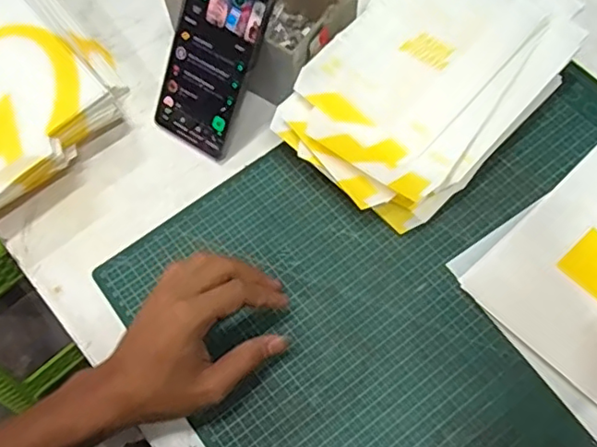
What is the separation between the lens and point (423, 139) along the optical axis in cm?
46.3

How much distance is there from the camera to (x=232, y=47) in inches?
18.64

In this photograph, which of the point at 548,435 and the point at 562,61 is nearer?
the point at 548,435

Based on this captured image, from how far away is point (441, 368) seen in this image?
428mm

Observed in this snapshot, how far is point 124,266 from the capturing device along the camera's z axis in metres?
0.469

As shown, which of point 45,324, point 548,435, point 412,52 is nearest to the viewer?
point 548,435

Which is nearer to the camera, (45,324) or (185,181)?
(185,181)

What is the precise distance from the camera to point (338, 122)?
0.464 metres

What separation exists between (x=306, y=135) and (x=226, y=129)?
78 mm

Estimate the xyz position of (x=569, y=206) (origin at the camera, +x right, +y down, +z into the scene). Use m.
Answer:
(0.214, -0.012, 0.478)

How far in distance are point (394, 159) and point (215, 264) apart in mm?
158

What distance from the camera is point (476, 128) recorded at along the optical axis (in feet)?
1.537

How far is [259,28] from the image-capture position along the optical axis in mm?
460

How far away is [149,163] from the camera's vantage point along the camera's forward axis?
518 mm

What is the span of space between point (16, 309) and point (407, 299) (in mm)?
986

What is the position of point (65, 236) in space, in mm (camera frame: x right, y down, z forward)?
(-199, 12, 491)

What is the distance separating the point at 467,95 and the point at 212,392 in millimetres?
300

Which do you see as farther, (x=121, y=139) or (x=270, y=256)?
(x=121, y=139)

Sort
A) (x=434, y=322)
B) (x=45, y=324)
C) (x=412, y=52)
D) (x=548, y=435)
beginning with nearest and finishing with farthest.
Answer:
(x=548, y=435)
(x=434, y=322)
(x=412, y=52)
(x=45, y=324)

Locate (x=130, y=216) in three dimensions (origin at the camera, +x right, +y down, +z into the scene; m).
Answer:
(-0.143, -0.006, 0.493)

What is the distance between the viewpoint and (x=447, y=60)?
0.487m

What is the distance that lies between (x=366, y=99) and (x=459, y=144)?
3.16 inches

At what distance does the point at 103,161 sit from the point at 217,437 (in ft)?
0.869
